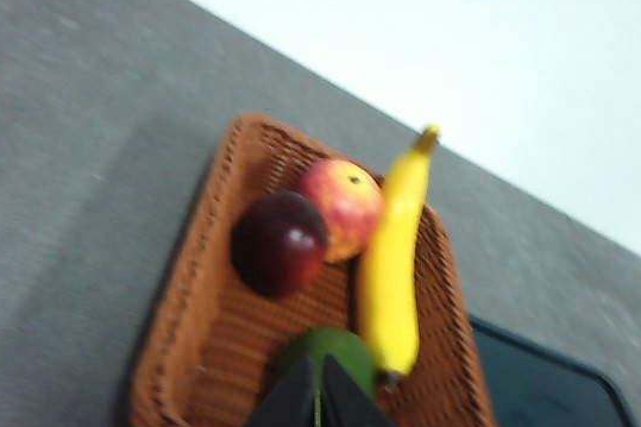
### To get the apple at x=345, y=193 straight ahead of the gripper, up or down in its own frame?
down

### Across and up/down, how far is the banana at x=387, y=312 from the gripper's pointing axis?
4.4 centimeters to the right and 9.7 centimeters down

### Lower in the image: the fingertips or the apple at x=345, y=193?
the fingertips

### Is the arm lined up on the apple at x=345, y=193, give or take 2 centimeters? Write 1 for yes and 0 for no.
0

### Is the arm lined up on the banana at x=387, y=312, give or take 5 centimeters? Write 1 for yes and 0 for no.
0

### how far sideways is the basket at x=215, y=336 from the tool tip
6.1 centimeters to the left

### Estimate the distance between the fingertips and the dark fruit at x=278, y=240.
20.9 centimeters

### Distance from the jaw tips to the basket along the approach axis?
17.3 centimeters

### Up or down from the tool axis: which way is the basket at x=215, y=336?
down

